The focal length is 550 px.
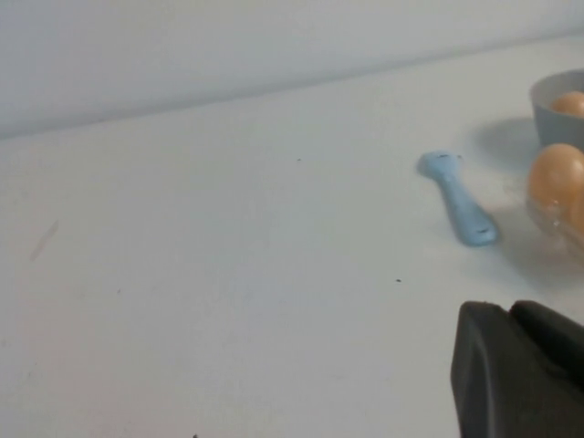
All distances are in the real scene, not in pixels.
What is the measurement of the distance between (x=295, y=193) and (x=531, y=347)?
1.486 feet

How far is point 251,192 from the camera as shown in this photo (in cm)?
55.7

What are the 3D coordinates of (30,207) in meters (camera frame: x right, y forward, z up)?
(-0.285, 0.605, 0.018)

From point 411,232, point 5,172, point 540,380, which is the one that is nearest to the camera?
point 540,380

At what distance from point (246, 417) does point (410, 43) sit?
65.6cm

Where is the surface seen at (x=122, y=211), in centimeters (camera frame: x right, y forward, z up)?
(-17.3, 56.4, 1.3)

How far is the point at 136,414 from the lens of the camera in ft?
1.08

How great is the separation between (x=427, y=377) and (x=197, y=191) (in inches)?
13.30

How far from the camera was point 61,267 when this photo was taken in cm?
48.6

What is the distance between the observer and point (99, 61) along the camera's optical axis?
0.77 m

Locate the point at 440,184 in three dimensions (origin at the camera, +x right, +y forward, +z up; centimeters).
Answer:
(13.4, 51.1, 3.6)

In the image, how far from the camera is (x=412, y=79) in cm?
78.3

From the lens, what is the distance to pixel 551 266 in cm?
38.9

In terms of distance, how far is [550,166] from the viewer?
0.38 metres

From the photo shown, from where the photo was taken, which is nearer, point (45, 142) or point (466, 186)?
point (466, 186)

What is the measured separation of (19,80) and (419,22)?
0.56 metres

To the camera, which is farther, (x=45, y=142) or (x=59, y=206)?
(x=45, y=142)

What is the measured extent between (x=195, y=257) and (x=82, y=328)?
0.343 feet

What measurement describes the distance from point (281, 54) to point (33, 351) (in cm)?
55.2

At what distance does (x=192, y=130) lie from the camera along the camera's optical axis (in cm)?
73.9

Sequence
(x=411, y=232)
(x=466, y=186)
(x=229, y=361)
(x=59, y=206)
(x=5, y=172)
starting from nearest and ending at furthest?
1. (x=229, y=361)
2. (x=411, y=232)
3. (x=466, y=186)
4. (x=59, y=206)
5. (x=5, y=172)

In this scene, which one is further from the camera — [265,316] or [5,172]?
[5,172]

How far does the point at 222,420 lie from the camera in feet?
1.03
